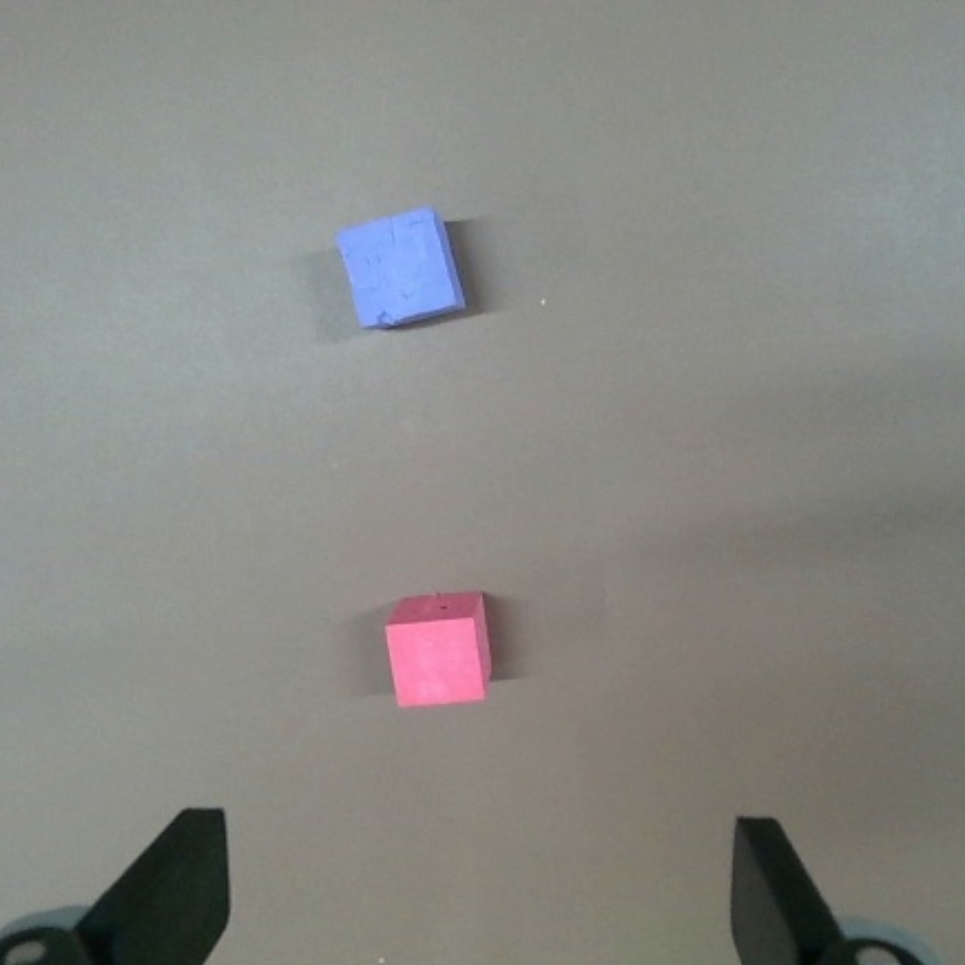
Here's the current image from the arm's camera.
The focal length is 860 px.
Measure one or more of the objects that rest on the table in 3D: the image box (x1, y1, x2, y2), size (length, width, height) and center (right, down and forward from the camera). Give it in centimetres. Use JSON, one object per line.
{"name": "pink cube", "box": [385, 591, 491, 708], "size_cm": [6.7, 6.5, 5.7], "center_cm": [-2.7, 11.2, 59.6]}

